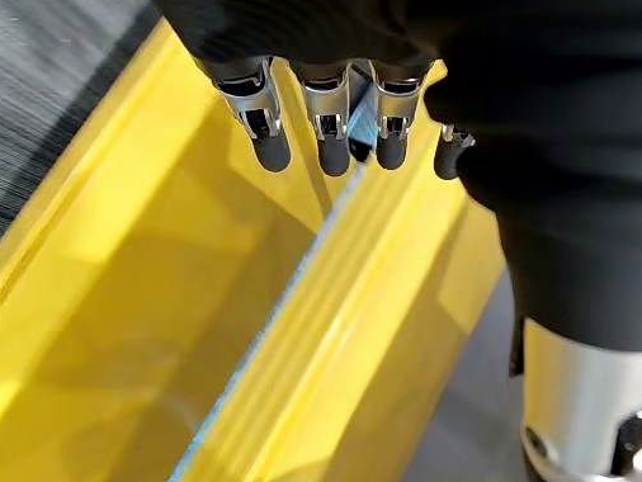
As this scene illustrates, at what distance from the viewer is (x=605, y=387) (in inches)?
2.25

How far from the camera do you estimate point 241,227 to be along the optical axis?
2.023 ft

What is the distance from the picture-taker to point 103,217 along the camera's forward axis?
1.490 ft

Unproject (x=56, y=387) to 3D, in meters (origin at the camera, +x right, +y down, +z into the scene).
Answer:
(-0.301, 0.169, 0.480)

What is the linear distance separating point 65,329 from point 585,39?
1.762 ft

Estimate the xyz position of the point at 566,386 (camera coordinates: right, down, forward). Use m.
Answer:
(0.040, 0.024, 0.061)

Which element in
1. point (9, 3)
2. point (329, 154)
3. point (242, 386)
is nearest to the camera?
point (329, 154)

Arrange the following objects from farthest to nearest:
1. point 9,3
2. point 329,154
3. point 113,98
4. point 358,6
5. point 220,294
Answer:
point 220,294 → point 9,3 → point 113,98 → point 329,154 → point 358,6

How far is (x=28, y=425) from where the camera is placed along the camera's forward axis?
1.544ft

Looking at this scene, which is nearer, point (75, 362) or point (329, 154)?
point (329, 154)

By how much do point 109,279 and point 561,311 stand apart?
512 mm

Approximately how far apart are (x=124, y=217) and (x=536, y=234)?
1.597ft

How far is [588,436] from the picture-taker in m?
0.061

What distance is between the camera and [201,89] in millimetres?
485

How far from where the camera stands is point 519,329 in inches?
2.68

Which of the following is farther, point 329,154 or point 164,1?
point 329,154

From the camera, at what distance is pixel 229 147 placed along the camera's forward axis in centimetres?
54.7

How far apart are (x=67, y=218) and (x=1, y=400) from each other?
0.204 meters

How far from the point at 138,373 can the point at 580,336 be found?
60.7 cm

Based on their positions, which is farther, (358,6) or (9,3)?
(9,3)

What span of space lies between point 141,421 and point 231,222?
322 mm

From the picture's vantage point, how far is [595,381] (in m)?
0.058

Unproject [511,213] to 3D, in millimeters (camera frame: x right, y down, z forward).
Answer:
(28, -4, 57)
